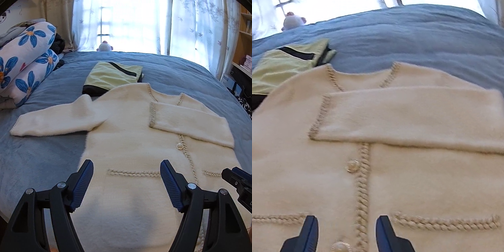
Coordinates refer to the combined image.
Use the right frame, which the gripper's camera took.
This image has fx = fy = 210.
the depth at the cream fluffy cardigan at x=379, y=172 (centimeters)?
~28.2 cm.
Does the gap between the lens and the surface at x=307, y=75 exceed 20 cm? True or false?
True.
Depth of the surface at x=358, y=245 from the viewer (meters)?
~0.188 m.
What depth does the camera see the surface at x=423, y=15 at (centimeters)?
~88.3 cm.
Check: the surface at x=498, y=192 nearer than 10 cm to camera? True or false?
False.
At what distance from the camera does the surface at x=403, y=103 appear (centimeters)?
~39.0 cm.
